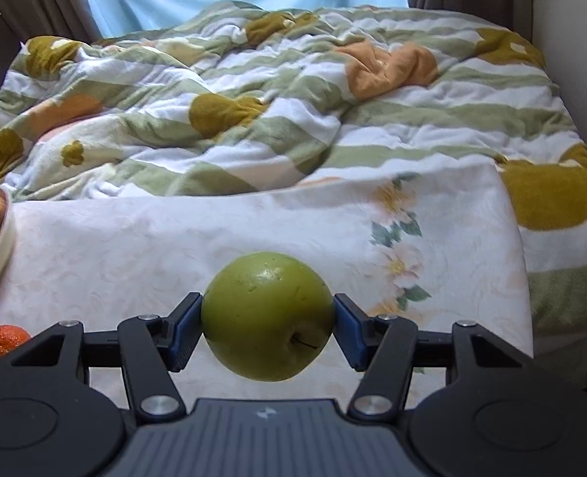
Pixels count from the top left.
Estimate how far from the lens the green apple at (267,322) is.
1) 16.5 centimetres
2) 11.4 centimetres

2

What distance separates the spot at (154,81) from the camera?
1) 27.8 centimetres
2) 39.4 centimetres
3) 55.7 centimetres
4) 78.9 centimetres

4

Do you think the spot at (439,379) or the spot at (371,205) is closer to the camera?
1) the spot at (371,205)
2) the spot at (439,379)

2

Hey, which is nearer the camera, the spot at (516,128) or the spot at (75,188)?
1) the spot at (516,128)
2) the spot at (75,188)

1

Work out how far the spot at (194,130) is from the camera's viewpoint.
1) 119.9 centimetres
2) 35.3 centimetres
3) 65.1 centimetres

3

